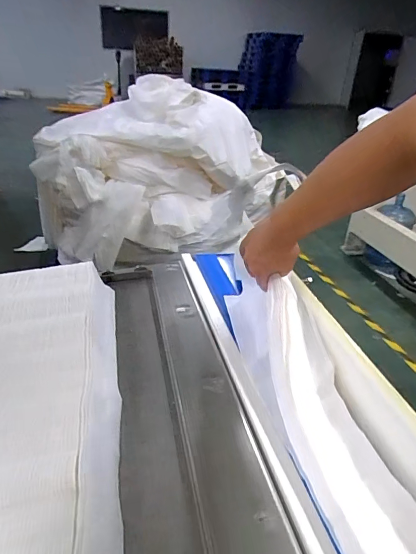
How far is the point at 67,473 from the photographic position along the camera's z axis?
374 mm

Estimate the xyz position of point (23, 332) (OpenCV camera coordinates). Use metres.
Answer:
(-0.267, 0.080, 0.564)

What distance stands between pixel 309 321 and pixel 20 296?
0.466 metres

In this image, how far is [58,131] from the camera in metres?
1.652

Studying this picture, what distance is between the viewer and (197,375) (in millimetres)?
611

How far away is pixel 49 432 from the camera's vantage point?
41.8 centimetres

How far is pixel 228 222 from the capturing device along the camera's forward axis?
1.593 m

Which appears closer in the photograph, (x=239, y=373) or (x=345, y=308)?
(x=239, y=373)

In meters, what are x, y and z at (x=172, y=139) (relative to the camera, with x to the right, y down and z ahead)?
(-0.128, -0.507, 1.431)

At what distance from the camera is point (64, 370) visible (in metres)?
0.497

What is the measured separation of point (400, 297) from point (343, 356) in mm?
1939

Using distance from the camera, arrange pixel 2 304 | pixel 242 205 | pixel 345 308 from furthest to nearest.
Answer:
pixel 345 308, pixel 242 205, pixel 2 304

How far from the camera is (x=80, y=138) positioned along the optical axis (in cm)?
150.2

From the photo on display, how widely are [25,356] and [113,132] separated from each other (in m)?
1.197

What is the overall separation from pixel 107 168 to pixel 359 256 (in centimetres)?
189.3

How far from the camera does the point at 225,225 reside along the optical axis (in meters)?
1.589

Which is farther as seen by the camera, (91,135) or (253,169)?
(253,169)

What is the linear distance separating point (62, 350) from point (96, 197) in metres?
1.033

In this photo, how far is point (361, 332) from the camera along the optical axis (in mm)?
2039

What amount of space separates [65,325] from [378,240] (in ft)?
6.234

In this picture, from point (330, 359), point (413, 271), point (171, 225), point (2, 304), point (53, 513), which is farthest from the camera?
point (413, 271)

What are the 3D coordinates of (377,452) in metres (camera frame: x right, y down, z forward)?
(0.203, 0.211, 0.467)

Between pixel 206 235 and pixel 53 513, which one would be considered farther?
pixel 206 235
